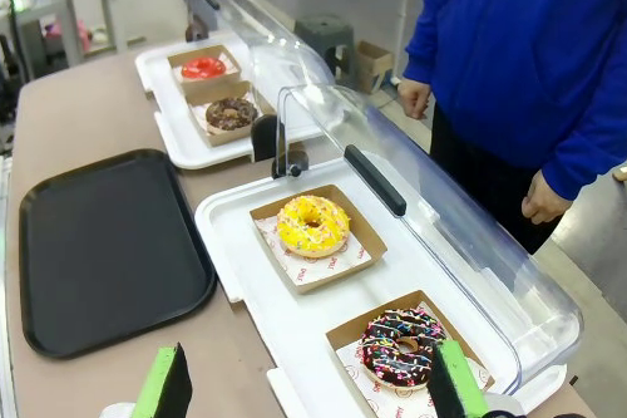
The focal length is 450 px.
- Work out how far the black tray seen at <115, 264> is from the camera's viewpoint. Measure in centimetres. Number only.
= 55.7
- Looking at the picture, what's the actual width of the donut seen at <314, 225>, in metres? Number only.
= 0.092
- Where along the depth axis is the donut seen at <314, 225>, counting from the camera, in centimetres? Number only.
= 59.0
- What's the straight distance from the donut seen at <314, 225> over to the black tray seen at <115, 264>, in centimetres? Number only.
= 27.3
